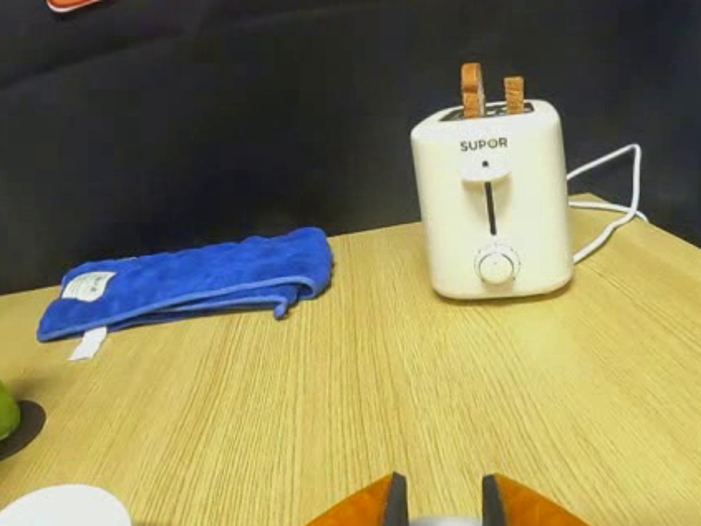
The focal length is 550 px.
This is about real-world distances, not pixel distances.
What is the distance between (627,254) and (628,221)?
0.12 metres

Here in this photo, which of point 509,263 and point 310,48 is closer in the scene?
point 509,263

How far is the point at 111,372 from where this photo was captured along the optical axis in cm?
44.4

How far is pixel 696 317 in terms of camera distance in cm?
33.3

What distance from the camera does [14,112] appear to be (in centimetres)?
60.2

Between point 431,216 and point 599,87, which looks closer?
point 431,216

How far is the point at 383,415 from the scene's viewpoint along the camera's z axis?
319 millimetres

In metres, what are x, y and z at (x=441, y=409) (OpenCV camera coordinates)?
(0.054, 0.103, 0.312)

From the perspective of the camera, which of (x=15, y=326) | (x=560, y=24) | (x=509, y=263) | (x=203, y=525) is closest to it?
(x=203, y=525)

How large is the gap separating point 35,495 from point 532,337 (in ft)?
1.13

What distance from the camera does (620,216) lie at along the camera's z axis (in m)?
0.60

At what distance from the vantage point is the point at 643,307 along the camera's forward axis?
373 mm

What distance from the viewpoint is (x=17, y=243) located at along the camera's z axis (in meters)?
0.70

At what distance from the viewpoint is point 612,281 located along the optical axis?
1.423ft

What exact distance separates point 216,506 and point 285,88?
0.52 meters

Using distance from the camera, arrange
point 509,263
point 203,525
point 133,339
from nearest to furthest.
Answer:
point 203,525, point 509,263, point 133,339

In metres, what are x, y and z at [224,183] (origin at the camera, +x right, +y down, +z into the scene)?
(-0.165, -0.114, 0.664)

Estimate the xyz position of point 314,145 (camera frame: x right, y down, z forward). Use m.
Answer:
(-0.048, -0.165, 0.643)

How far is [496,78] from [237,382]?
1.618 ft

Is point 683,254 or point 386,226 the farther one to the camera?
point 386,226

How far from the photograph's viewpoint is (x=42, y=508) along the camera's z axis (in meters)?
0.18

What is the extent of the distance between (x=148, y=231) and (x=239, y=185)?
153 mm

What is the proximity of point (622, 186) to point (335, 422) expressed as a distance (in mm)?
572
